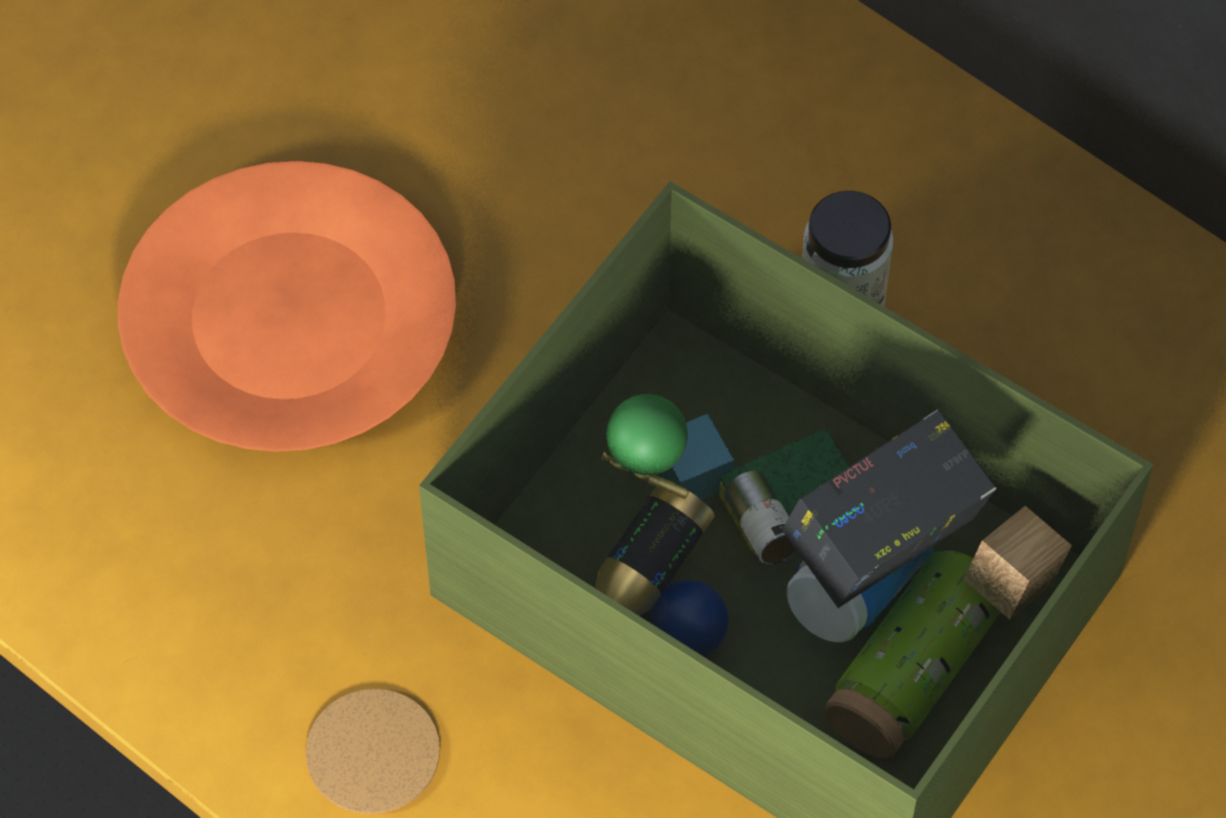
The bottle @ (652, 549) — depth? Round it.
2.4m

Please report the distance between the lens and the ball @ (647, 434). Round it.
2.3m

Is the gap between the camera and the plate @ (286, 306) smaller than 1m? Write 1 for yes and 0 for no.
0

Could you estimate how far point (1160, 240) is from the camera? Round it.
2.6m

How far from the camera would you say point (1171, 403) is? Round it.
2.5m

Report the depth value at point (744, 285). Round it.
2.5m

